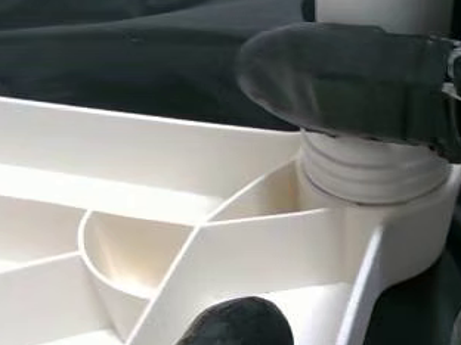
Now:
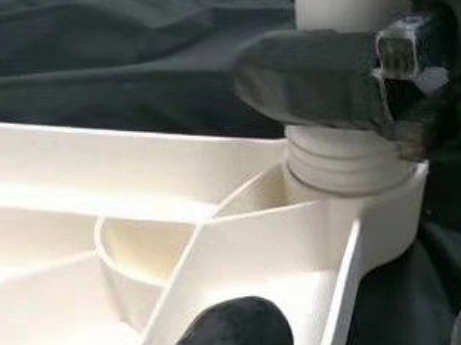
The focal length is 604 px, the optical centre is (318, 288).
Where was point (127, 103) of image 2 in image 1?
[132, 63]
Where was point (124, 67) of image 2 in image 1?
[131, 25]
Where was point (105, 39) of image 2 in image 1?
out of view
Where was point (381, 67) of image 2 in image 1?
moved
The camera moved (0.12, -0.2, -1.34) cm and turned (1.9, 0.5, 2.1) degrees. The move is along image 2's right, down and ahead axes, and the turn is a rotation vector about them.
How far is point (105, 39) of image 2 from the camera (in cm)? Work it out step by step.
In image 1: out of view, so can't triangulate
Depth: about 35.6 cm
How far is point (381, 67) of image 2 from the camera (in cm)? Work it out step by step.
In image 1: it moved, so can't triangulate
Depth: about 13.1 cm
